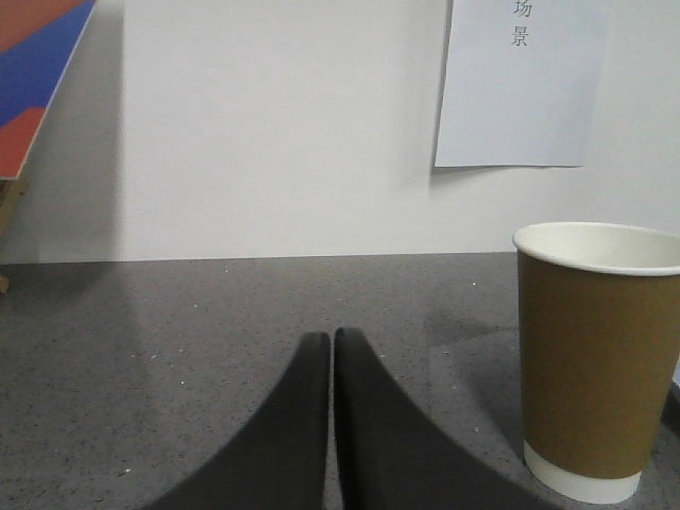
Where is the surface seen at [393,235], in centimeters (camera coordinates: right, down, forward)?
(8.6, 0.2, 68.7)

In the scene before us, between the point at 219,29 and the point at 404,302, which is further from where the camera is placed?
the point at 219,29

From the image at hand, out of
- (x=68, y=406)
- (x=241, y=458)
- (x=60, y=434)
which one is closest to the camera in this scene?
(x=241, y=458)

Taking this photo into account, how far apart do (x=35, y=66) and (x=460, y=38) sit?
1.455 ft

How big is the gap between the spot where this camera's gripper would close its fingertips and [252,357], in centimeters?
30.3

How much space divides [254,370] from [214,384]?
0.106 feet

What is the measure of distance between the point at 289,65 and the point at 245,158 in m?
0.12

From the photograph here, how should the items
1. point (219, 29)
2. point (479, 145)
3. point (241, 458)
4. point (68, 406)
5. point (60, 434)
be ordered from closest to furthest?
point (241, 458)
point (60, 434)
point (68, 406)
point (219, 29)
point (479, 145)

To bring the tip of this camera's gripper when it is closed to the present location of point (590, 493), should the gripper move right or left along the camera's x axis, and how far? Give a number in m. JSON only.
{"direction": "right", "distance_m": 0.133}

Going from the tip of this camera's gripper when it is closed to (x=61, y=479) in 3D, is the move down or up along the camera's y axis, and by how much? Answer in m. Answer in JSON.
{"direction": "down", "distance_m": 0.100}

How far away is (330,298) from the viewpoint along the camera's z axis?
53.6 cm

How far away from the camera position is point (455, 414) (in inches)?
13.31

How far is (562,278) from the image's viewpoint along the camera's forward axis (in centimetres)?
24.8

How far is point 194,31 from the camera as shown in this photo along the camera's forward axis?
0.60 metres

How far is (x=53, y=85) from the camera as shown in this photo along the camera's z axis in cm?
45.4

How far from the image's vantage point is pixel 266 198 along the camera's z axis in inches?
26.15

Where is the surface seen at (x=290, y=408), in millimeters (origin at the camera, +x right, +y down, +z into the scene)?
(-6, 28, 83)

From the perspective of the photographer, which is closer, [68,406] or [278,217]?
[68,406]

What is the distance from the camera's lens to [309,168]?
2.157 feet

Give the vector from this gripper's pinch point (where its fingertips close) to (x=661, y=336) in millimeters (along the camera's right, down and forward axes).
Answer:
(150, 16, 118)

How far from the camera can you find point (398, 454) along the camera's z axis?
0.07 meters

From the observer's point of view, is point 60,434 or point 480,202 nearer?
point 60,434

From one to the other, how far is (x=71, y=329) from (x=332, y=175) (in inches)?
13.43

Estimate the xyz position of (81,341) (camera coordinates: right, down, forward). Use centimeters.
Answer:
(-20.6, 9.0, 44.2)

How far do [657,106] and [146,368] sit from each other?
0.67 metres

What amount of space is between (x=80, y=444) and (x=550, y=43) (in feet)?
2.06

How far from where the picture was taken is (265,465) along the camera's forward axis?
0.222 feet
